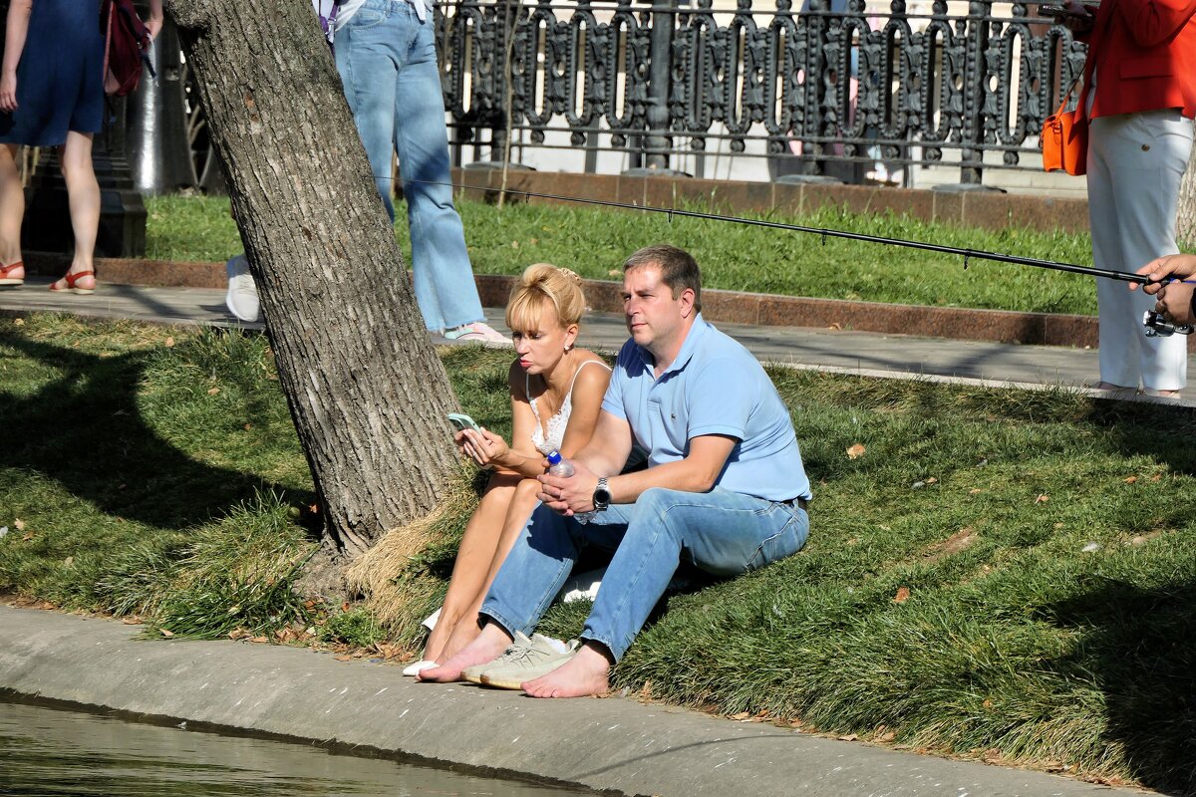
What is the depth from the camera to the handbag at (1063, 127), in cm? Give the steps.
Edges: (1076, 79), (1076, 176)
True span across the line of sight: about 28.4 cm
Apparent span = 176 - 79 = 97 px
Focal length: about 10930 px
Distance = focal length * true span / apparent span = 10930 * 28.4 / 97 = 3200.1 cm
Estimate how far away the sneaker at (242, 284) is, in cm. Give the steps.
Edges: (242, 254), (242, 321)
True span across the line of sight: about 21.3 cm
Apparent span = 321 - 254 = 67 px
Distance = focal length * true span / apparent span = 10930 * 21.3 / 67 = 3474.8 cm
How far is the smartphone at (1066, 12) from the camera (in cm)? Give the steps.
Edges: (1037, 11), (1095, 10)
True span across the line of sight: about 16.9 cm
Apparent span = sqrt((1095 - 1037)^2 + (11 - 10)^2) = 58 px
Distance = focal length * true span / apparent span = 10930 * 16.9 / 58 = 3184.8 cm
